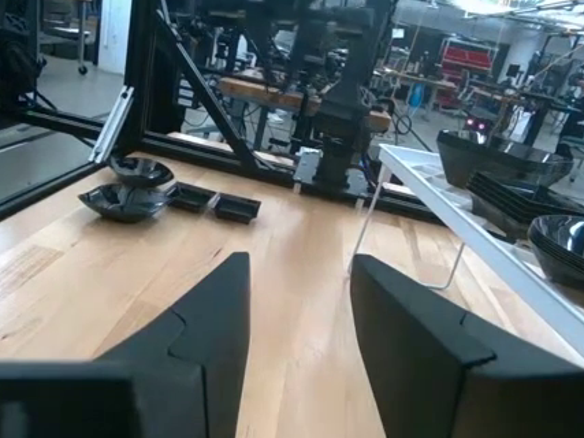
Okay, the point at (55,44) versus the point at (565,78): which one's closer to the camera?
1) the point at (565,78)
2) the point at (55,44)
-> 2) the point at (55,44)
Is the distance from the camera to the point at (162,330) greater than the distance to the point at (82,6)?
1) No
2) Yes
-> 1) No
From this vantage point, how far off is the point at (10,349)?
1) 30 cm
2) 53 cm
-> 1) 30 cm
